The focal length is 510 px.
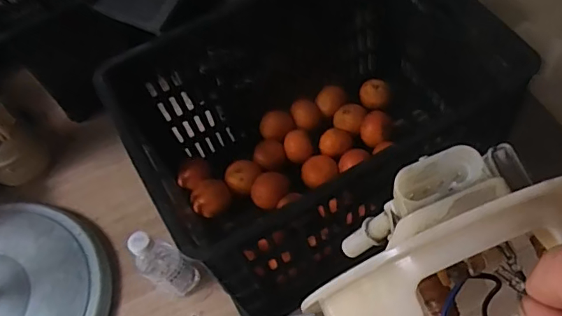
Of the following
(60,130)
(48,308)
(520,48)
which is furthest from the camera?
(60,130)

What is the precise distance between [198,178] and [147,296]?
20.7cm

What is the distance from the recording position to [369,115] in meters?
0.857

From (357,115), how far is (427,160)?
27.46 inches

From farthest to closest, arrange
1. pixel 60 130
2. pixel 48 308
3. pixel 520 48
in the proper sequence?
pixel 60 130
pixel 48 308
pixel 520 48

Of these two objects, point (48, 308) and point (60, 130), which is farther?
point (60, 130)

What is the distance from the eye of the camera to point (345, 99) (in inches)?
36.32

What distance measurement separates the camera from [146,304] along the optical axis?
816 mm

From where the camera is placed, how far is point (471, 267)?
0.513 feet

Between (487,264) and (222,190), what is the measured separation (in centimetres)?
72.3

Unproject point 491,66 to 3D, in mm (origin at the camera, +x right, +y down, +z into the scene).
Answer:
(280, -120, 657)

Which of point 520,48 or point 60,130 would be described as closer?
point 520,48

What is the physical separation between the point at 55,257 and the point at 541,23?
1.004 meters

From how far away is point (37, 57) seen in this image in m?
0.927

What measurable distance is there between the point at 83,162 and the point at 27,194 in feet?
0.357

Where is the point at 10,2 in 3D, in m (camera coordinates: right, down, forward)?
(-0.398, -0.227, 0.859)

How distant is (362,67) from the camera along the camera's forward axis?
0.933 metres

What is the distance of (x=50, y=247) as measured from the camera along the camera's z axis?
867 mm

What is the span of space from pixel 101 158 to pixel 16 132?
0.142m

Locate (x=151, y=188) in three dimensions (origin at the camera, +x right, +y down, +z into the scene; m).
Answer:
(-0.142, 0.037, 0.600)

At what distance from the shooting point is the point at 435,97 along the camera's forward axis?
0.865m

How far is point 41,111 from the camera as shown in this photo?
1053 mm
